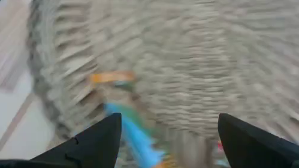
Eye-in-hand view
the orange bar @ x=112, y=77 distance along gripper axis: 8.8 cm
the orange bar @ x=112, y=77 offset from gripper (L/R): left by 4.9 cm
